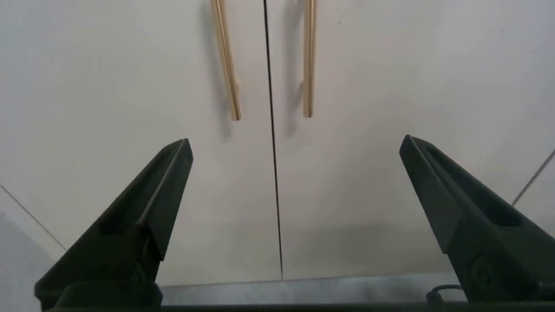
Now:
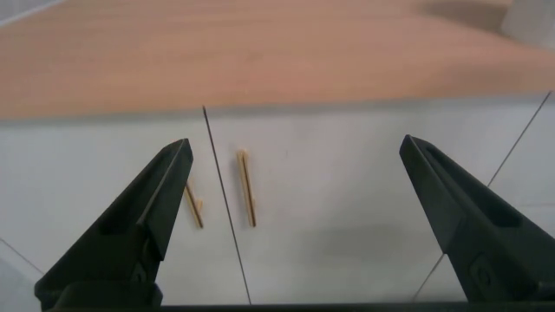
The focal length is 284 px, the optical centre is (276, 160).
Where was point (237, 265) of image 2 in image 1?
[272, 196]
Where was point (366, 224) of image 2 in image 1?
[457, 120]
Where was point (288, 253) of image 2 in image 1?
[343, 175]
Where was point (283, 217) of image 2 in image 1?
[349, 103]
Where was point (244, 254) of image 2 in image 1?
[284, 176]
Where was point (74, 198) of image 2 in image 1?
[50, 54]
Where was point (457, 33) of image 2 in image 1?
out of view
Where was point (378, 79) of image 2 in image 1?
out of view
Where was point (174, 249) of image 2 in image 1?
[193, 164]
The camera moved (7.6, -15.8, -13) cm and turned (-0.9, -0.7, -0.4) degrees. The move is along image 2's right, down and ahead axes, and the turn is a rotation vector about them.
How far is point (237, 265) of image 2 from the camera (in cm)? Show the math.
In image 1: (272, 196)
Lens distortion: small
Corrected for the turn = (272, 196) rotated by (0.9, 0.7, 0.4) degrees = (275, 191)
Disparity in y = 191 - 265 = -74 px
Pixels from centre = 191 - 160 = 31 px
Depth = (focal length · move down - pixels from centre · move ahead) / disparity = (284 · (-15.8) - 31 · (-13)) / (-74) = (-4487.2 - (-403)) / (-74) = -4084.2 / (-74) = 55.2 cm
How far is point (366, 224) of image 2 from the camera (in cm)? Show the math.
In image 1: (457, 120)
Lens distortion: small
Corrected for the turn = (457, 120) rotated by (0.9, 0.7, 0.4) degrees = (463, 116)
Disparity in y = 116 - 224 = -108 px
Pixels from centre = 116 - 160 = -44 px
Depth = (focal length · move down - pixels from centre · move ahead) / disparity = (284 · (-15.8) - (-44) · (-13)) / (-108) = (-4487.2 - 572) / (-108) = -5059.2 / (-108) = 46.8 cm
